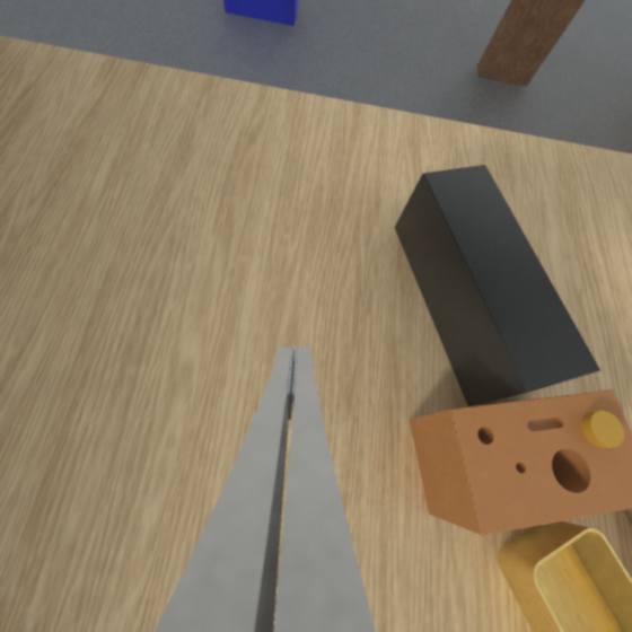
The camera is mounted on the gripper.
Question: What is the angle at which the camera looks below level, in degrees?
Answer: 67°

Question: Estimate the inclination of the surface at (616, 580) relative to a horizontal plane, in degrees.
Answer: 90°

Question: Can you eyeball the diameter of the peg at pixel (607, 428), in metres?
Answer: 0.021 meters

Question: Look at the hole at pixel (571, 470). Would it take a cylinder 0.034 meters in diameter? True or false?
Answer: false

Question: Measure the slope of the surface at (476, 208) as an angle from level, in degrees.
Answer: 0°

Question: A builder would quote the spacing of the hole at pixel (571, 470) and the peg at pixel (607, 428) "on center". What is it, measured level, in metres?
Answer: 0.034 meters

